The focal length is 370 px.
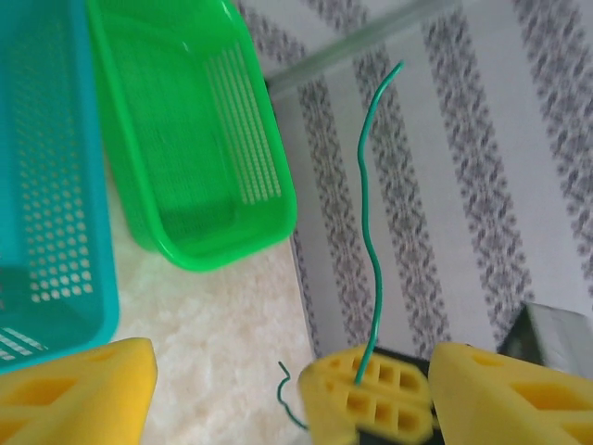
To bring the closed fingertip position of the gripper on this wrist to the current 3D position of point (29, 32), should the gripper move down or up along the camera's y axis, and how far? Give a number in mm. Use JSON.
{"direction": "up", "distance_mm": 214}

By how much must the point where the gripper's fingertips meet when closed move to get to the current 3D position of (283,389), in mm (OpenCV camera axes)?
(-13, 239, 510)

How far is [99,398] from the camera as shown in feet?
0.23

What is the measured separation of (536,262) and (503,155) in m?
0.17

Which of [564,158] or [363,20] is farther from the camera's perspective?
[363,20]

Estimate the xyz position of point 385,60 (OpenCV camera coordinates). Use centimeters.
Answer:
(17.7, -30.6, 67.2)

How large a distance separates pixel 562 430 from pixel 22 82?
1.459ft

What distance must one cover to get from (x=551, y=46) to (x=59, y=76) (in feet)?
2.10

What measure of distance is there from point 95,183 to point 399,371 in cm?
27.6

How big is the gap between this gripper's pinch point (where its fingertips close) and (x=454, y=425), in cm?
4.0

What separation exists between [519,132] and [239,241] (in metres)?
0.46

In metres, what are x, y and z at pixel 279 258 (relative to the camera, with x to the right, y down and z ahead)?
(-0.020, 0.060, 0.669)

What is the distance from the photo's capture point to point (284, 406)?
0.59 meters

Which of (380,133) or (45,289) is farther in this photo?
(380,133)

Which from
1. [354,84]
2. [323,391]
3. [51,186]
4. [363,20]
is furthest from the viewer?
[354,84]

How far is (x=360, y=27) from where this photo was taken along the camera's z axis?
66.7 centimetres

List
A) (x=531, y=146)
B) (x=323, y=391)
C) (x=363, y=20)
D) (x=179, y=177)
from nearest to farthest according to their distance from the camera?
(x=323, y=391), (x=179, y=177), (x=531, y=146), (x=363, y=20)

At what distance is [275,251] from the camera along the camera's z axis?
0.67 metres

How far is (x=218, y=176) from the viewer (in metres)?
0.58

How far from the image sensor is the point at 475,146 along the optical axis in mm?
593

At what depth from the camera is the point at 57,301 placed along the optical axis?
1.039 feet

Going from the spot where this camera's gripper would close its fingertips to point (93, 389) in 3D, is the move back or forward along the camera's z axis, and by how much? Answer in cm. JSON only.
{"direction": "back", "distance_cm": 2.7}

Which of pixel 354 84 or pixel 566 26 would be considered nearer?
pixel 566 26

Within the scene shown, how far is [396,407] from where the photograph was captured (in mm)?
167

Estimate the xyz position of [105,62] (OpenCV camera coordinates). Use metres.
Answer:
(-0.177, -0.156, 0.346)

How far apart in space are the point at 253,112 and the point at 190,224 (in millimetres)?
201

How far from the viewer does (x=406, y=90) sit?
65.5cm
